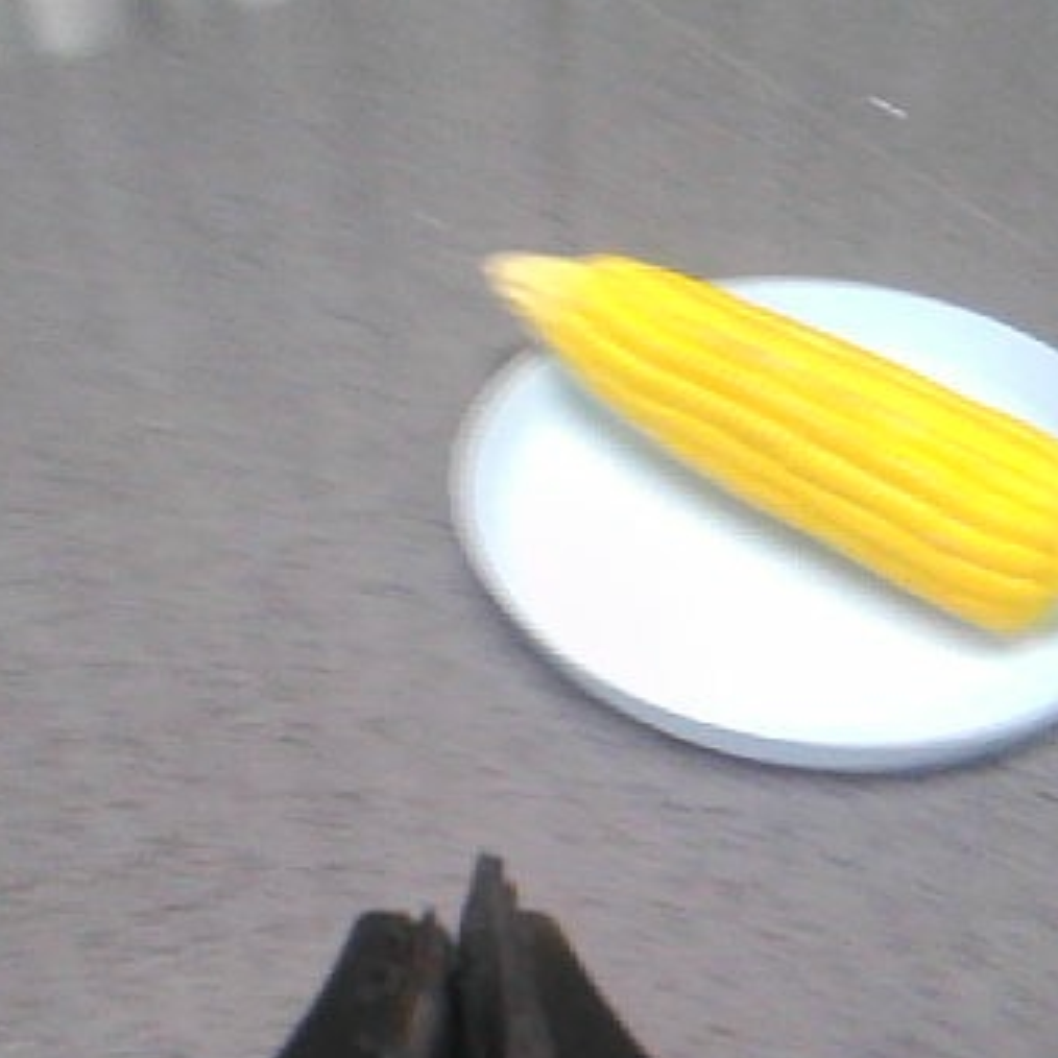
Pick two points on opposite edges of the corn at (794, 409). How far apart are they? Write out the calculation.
True span ≈ 4.6 cm
Opposite edges: (748, 502), (831, 337)
Apparent span = √((831 − 748)² + (502 − 337)²) = 185 px
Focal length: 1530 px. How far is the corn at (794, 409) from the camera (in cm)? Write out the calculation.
Depth = focal length × true span / apparent span = 1530 × 4.6 / 185 = 38.0 cm
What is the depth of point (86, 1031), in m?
0.322
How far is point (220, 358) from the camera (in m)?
0.490
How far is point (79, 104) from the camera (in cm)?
61.5
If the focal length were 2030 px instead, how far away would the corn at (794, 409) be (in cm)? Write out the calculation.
Depth = focal length × true span / apparent span = 2030 × 4.6 / 185 = 50.5 cm
